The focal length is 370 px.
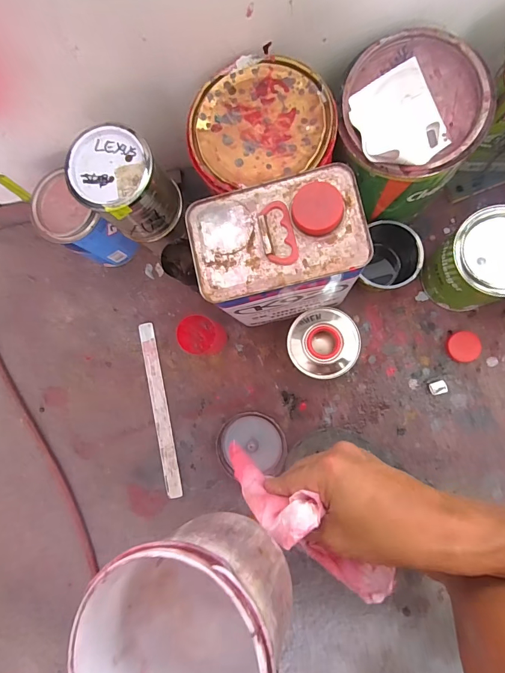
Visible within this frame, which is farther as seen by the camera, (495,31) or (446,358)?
(446,358)

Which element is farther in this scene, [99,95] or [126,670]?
[99,95]

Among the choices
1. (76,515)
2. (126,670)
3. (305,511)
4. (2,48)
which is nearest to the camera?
(126,670)

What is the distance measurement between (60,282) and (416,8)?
2.077ft

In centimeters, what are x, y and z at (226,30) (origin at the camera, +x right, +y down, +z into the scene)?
(-2.8, -32.5, 39.7)

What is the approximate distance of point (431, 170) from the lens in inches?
15.87

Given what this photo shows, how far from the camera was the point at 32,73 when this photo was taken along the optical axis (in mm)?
414

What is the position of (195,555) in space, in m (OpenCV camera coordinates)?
(-0.027, 0.103, 0.176)

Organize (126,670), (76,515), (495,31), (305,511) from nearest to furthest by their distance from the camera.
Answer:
(126,670) → (305,511) → (495,31) → (76,515)

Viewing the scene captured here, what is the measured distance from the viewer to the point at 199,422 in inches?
23.95

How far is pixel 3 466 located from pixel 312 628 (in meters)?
0.577

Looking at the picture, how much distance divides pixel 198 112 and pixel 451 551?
47.0cm

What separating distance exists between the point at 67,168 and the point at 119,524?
0.531 metres

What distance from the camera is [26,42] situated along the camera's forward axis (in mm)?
383

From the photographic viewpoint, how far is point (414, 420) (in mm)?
562

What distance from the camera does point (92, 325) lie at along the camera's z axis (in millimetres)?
644

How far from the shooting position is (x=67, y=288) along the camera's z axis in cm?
65.9

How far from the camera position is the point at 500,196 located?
1.918 feet

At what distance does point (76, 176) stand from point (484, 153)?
0.533m

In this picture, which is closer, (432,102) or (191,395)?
(432,102)

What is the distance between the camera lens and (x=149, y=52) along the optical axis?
40.2cm

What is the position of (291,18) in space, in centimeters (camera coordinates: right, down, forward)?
(4.1, -33.3, 39.2)

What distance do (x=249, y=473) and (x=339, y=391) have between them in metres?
0.257
